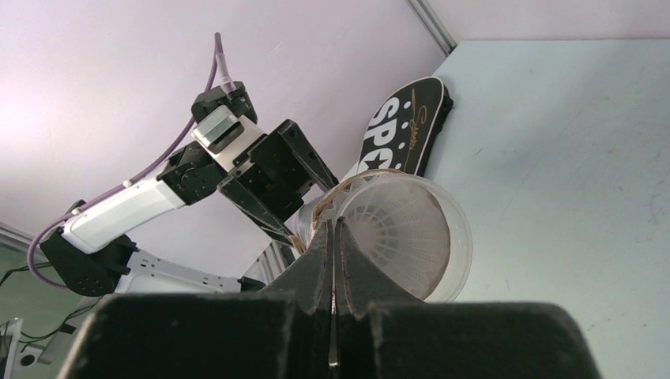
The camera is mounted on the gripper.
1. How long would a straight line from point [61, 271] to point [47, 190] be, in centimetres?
The distance is about 36.2 cm.
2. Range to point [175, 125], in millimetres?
About 779 mm from the camera.
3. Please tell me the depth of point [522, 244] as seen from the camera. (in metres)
That's 0.470 m.
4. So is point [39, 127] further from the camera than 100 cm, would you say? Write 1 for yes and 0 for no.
0
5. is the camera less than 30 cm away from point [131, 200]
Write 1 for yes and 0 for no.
0
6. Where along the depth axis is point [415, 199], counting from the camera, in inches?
Approximately 6.5 in.
